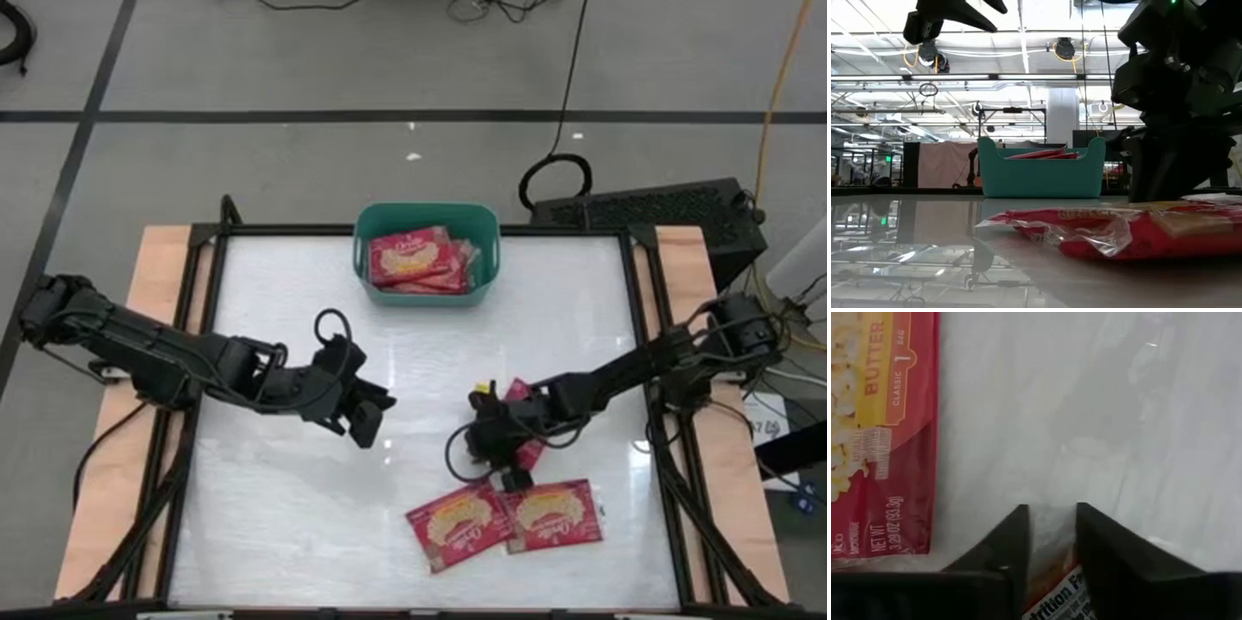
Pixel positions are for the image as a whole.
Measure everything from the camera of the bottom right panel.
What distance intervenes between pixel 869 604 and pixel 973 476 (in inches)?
2.60

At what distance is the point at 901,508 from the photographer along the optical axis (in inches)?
3.47

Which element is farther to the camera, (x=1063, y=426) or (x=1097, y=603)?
(x=1063, y=426)

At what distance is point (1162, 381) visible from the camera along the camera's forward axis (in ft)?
0.37

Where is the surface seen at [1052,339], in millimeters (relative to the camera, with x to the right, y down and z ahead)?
(6, -52, 115)

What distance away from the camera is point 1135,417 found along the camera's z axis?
10.9 centimetres

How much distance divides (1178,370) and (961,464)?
3.66 inches

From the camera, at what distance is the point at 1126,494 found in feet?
0.34

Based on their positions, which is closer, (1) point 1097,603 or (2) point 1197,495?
(1) point 1097,603

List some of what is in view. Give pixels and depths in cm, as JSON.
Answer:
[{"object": "popcorn bag", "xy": [1061, 586], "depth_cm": 9.2}]

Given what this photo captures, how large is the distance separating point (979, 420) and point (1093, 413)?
1.73 inches

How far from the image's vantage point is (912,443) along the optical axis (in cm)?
9.1

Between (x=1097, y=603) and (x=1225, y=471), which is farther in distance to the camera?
(x=1225, y=471)

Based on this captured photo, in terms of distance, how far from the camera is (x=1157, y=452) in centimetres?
10.6

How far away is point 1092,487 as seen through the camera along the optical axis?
0.10m

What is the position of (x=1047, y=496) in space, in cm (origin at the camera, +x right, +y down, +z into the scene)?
(0.4, 1.1, 9.9)

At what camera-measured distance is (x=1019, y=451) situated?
0.10 metres

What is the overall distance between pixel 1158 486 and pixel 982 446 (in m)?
0.07
